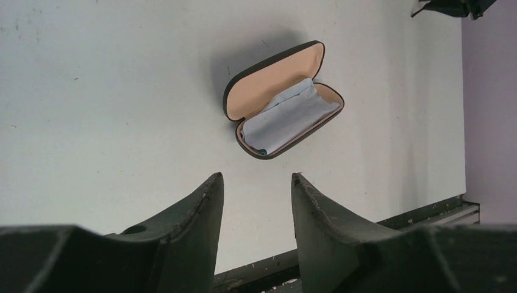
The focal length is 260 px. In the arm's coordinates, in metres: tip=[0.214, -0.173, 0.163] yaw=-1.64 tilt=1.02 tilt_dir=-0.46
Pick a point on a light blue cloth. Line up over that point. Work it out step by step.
Light blue cloth: pixel (293, 112)
Spot straight below the gripper: (182, 168)
Error right in the image ≈ 0.141 m
Error up in the image ≈ 0.069 m
Image right, in the arm's axes = (cos(yaw), sin(yaw)) = (cos(-1.64), sin(-1.64)) = (-0.069, -0.998)
Image up, in the arm's axes = (-sin(yaw), cos(yaw)) = (0.998, -0.069)
Move = error right × image right + error up × image up = 0.141 × (-0.069, -0.998) + 0.069 × (0.998, -0.069) = (0.059, -0.145) m
Target = tip + move = (0.214, -0.173) + (0.059, -0.145) = (0.273, -0.318) m
Distance to move = √(0.059² + (-0.145)²) = 0.157 m
Lined up before the move (within 0.02 m)? 0.157 ≥ 0.02, so no
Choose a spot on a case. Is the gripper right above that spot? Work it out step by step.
Case: pixel (293, 65)
Spot straight below the gripper: (182, 168)
Error right in the image ≈ 0.131 m
Error up in the image ≈ 0.125 m
Image right, in the arm's axes = (cos(yaw), sin(yaw)) = (cos(-1.64), sin(-1.64)) = (-0.069, -0.998)
Image up, in the arm's axes = (-sin(yaw), cos(yaw)) = (0.998, -0.069)
Move = error right × image right + error up × image up = 0.131 × (-0.069, -0.998) + 0.125 × (0.998, -0.069) = (0.116, -0.139) m
Target = tip + move = (0.214, -0.173) + (0.116, -0.139) = (0.330, -0.312) m
Distance to move = √(0.116² + (-0.139)²) = 0.181 m
Lined up (within 0.02 m)? 0.181 ≥ 0.02, so no
